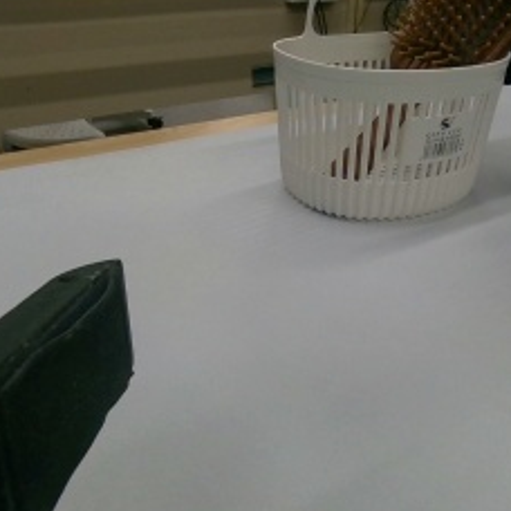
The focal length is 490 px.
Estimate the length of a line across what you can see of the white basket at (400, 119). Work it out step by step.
Physical size: about 14.9 cm
Opposite edges: (277, 77), (480, 160)
Size in pixels = sqrt((480 - 277)^2 + (160 - 77)^2) = 219 px
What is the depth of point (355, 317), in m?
0.251
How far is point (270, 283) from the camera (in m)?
0.273
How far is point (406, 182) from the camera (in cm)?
31.2
